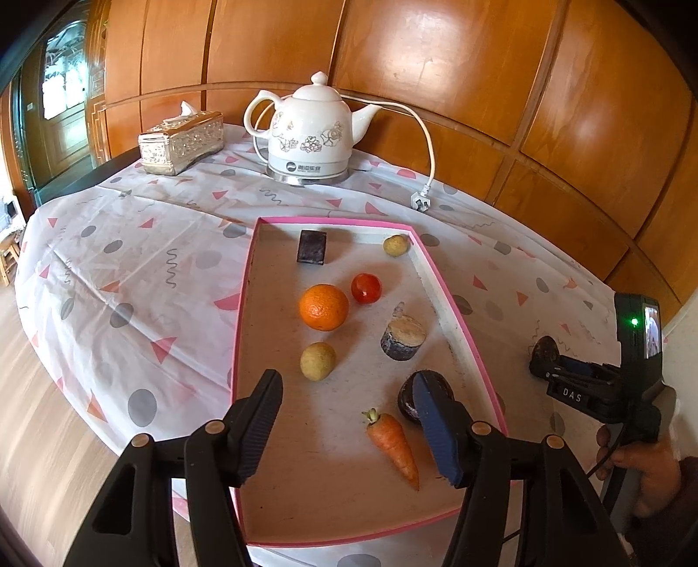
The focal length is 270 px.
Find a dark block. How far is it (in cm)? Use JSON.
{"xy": [312, 247], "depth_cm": 25.4}
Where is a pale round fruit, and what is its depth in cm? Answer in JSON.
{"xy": [319, 361], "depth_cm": 18.5}
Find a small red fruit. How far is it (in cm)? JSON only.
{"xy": [367, 288], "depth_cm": 24.3}
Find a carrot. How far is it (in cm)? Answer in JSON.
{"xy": [395, 449], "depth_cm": 15.7}
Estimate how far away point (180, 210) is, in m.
0.322
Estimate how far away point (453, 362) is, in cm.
23.0
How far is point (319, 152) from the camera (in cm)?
37.6
